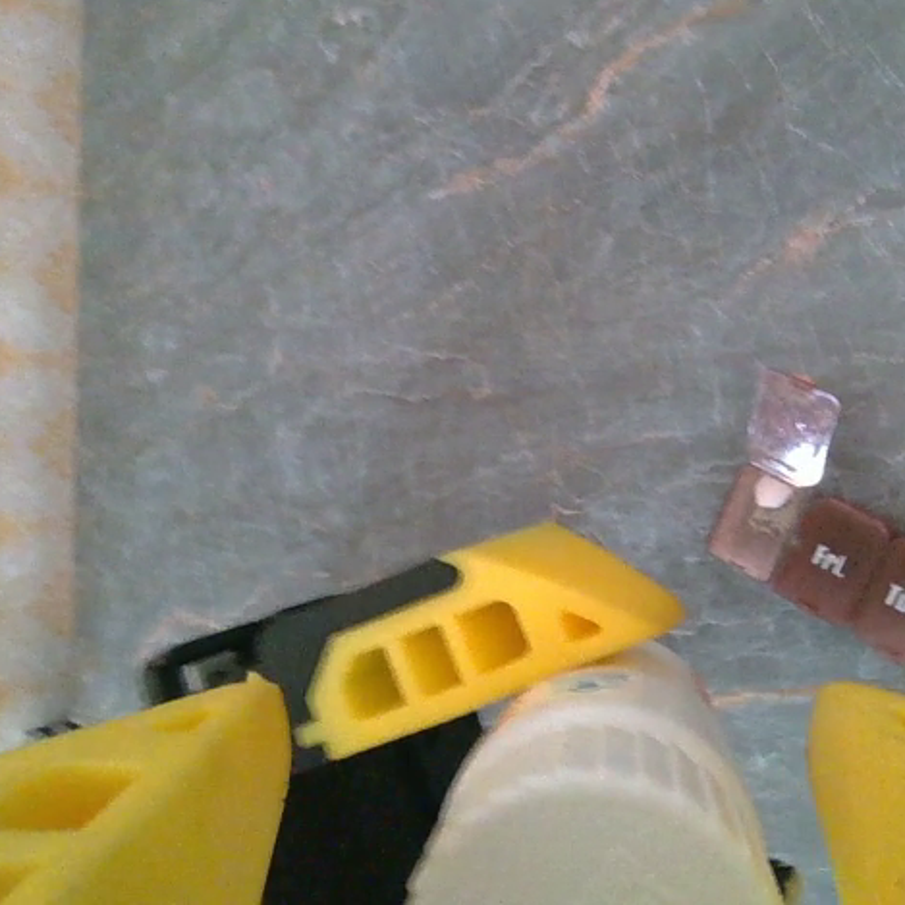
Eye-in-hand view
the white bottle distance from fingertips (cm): 1.8
